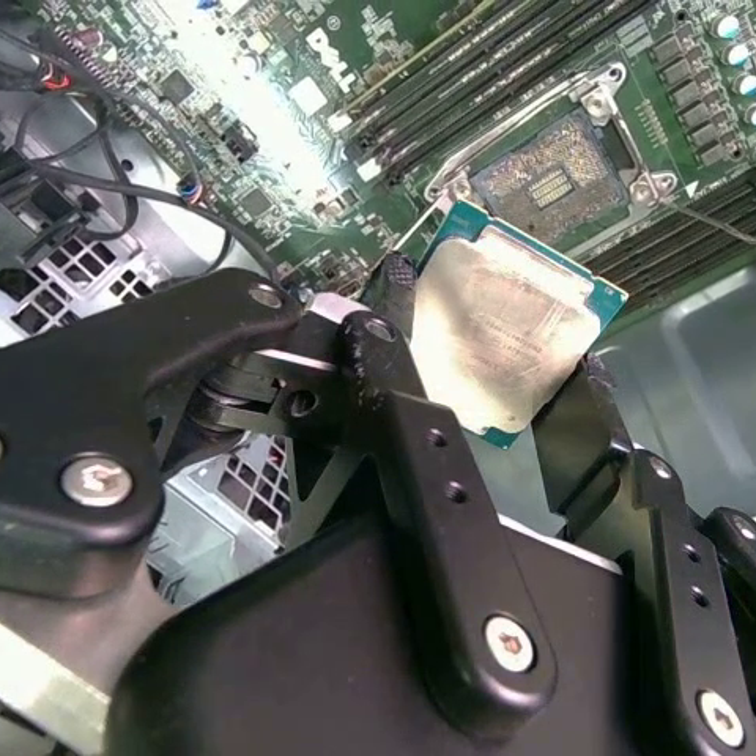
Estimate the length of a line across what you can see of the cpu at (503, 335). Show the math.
Real span ≈ 4.2 cm
Edges: (416, 284), (570, 374)
Span in the image = sqrt((570 - 416)^2 + (374 - 284)^2) = 178 px
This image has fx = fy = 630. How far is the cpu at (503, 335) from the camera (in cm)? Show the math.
Distance from the camera = focal length * real span / span in the image = 630 * 4.2 / 178 = 14.9 cm
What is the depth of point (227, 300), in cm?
9.7
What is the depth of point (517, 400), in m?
0.152
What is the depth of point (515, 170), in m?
0.288
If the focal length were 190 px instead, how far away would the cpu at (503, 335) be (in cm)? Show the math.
Distance from the camera = focal length * real span / span in the image = 190 * 4.2 / 178 = 4.5 cm
